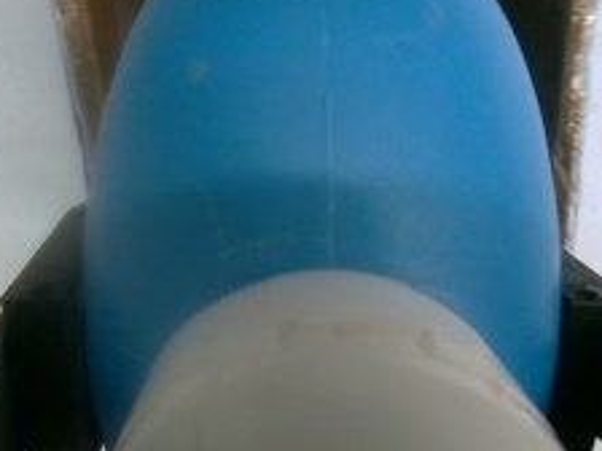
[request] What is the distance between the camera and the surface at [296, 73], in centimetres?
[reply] 7.2
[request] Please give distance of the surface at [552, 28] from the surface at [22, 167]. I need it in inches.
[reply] 10.3
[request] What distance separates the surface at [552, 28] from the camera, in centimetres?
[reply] 10.1
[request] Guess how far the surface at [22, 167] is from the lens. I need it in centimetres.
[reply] 28.6
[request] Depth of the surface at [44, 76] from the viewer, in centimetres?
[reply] 27.2
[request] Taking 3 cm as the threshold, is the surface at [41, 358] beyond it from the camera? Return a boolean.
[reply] true
